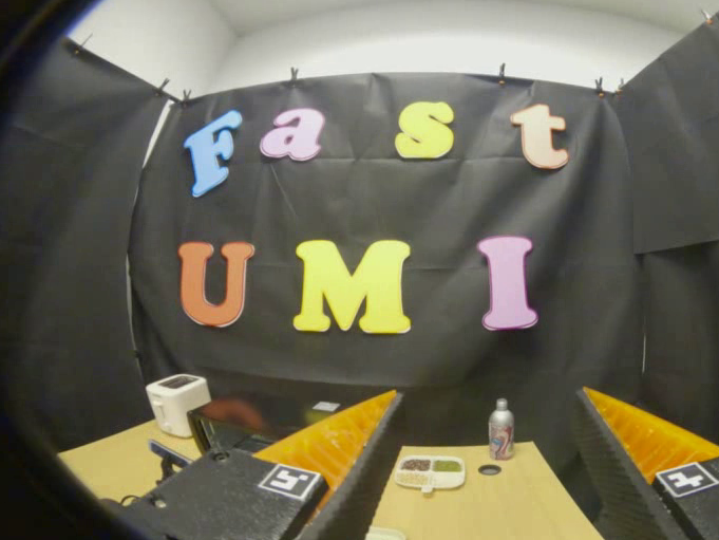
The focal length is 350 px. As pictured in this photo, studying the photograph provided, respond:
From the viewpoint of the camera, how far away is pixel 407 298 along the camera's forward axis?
98.7cm

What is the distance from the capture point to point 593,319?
839 millimetres

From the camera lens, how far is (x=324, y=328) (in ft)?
3.36

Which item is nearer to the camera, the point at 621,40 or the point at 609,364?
the point at 609,364

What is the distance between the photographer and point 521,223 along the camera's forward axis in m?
0.94

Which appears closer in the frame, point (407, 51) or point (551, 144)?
point (551, 144)

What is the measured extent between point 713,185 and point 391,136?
3.298ft

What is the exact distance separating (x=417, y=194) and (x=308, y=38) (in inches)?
47.36

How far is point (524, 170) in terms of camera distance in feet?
3.13

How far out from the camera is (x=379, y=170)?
105.7 centimetres

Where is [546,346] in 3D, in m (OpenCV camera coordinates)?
(0.546, 0.270, 0.881)

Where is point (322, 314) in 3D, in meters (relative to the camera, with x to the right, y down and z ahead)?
(-0.117, 0.150, 1.030)

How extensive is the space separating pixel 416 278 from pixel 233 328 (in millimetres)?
623

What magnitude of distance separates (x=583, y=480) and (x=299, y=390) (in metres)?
1.02

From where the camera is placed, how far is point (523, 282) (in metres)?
0.91

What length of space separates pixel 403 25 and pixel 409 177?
101.3cm

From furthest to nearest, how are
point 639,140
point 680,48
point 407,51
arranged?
1. point 407,51
2. point 639,140
3. point 680,48

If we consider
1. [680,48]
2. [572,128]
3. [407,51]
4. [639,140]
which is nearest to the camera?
[680,48]

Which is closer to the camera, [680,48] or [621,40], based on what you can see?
[680,48]

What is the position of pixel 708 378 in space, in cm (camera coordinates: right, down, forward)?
(82.4, 33.8, 46.1)

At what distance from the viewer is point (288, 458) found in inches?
3.90

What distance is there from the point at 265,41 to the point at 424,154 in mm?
1280

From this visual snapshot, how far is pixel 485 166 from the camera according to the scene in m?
0.98
